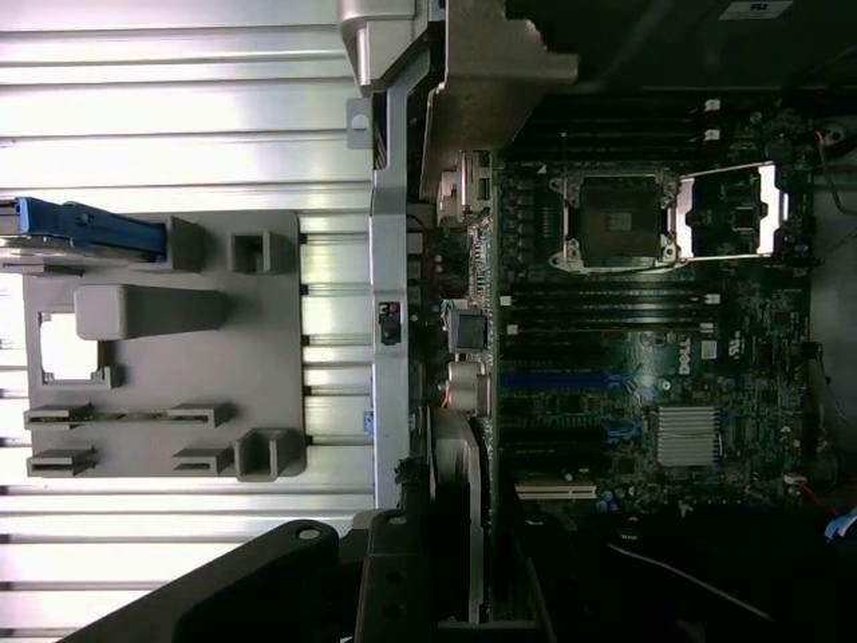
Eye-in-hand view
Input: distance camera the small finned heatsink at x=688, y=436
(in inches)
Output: Estimated at 15.2 in.
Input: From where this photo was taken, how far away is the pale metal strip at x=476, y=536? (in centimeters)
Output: Depth: 11.8 cm.
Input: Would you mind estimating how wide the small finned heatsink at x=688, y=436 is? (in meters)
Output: I'd say 0.044 m.
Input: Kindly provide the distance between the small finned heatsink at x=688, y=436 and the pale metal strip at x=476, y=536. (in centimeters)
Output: approx 32.5 cm
